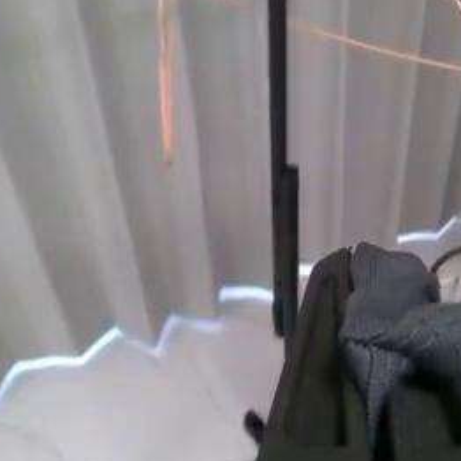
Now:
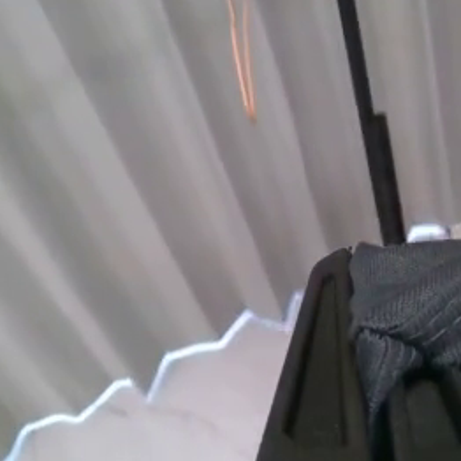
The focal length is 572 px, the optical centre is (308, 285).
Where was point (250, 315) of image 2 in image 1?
[118, 334]
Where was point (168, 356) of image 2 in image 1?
[17, 366]
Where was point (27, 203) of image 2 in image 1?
out of view
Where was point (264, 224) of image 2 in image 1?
[149, 241]
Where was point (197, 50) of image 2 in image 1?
[107, 48]
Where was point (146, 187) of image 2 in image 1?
[24, 182]
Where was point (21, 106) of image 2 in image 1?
out of view
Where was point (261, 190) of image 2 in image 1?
[151, 206]
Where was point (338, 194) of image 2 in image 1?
[231, 222]
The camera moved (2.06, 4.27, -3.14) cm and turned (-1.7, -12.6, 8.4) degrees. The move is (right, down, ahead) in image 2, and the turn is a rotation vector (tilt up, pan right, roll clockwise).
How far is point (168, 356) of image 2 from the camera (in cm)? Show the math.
In image 1: (17, 366)
Lens distortion: small
Without the rotation = (17, 366) rotated by (1.7, 12.6, -8.4) degrees = (174, 373)
Shift in y = 373 - 356 = 17 px
Pixels from centre = 373 - 285 = 88 px
Depth = (focal length * move down - pixels from centre * move ahead) / shift = (572 * 4.27 - 88 * (-3.14)) / 17 = (2442.44 - (-276.32)) / 17 = 2718.76 / 17 = 159.9 cm
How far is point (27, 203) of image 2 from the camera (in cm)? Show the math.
In image 1: out of view, so can't triangulate
Depth: about 119.3 cm
